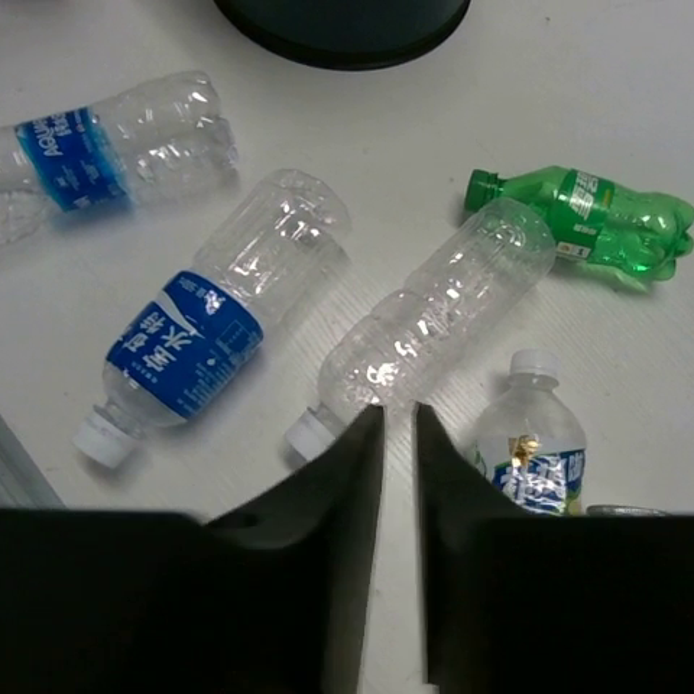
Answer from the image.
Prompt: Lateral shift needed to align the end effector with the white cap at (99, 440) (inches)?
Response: 6.7 to the left

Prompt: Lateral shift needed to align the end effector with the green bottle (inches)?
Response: 5.1 to the right

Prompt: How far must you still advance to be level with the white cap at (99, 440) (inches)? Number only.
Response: 2.9

